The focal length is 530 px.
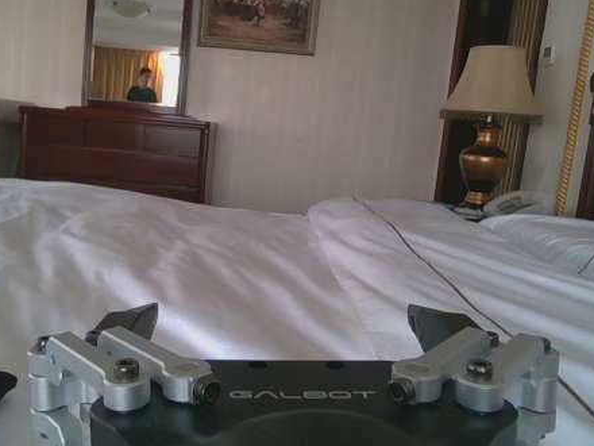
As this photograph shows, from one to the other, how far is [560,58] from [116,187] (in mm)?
2443

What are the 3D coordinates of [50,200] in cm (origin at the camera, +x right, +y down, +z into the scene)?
(-66.5, -6.0, 137.8)

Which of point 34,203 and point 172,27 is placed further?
point 172,27

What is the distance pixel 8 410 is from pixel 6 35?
12.131ft

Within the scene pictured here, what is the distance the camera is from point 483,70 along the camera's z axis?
2.309 meters

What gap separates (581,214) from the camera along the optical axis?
77.40 inches

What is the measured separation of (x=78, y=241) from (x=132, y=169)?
7.397ft

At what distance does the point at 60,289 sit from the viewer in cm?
75.9

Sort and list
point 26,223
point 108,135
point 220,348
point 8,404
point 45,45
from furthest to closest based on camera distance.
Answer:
point 45,45 > point 108,135 > point 26,223 > point 220,348 > point 8,404

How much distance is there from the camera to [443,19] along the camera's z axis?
11.732 feet

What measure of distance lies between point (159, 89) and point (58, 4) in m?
0.897

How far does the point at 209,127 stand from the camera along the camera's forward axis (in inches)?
124.14

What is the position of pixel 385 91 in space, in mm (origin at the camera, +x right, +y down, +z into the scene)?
(603, -906, 3632)

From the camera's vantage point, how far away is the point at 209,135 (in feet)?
10.579

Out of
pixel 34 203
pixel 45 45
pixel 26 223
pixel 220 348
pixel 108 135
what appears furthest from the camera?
pixel 45 45

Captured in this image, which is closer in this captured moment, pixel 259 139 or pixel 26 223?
pixel 26 223

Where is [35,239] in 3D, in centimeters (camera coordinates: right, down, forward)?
(-51.3, 3.4, 100.4)

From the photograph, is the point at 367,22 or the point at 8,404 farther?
the point at 367,22

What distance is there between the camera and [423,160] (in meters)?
3.727

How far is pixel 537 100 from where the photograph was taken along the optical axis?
2458 mm

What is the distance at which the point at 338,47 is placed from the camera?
140.36 inches

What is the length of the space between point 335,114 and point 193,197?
45.66 inches

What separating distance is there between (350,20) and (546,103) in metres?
1.610
